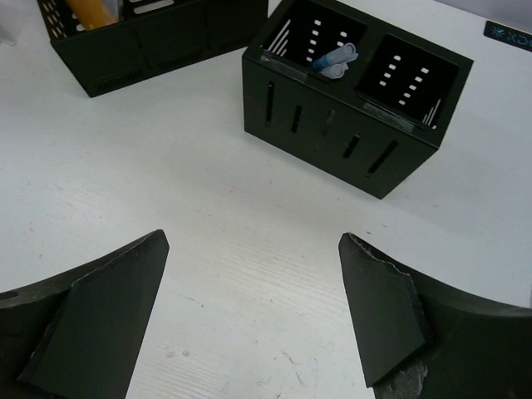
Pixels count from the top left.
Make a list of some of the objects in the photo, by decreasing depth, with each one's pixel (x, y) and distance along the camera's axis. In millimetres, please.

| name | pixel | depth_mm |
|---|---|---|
| black plastic box | [140, 47] | 373 |
| black plastic box | [371, 128] | 287 |
| clear plastic tube | [336, 71] | 278 |
| clear plastic tube | [347, 52] | 277 |

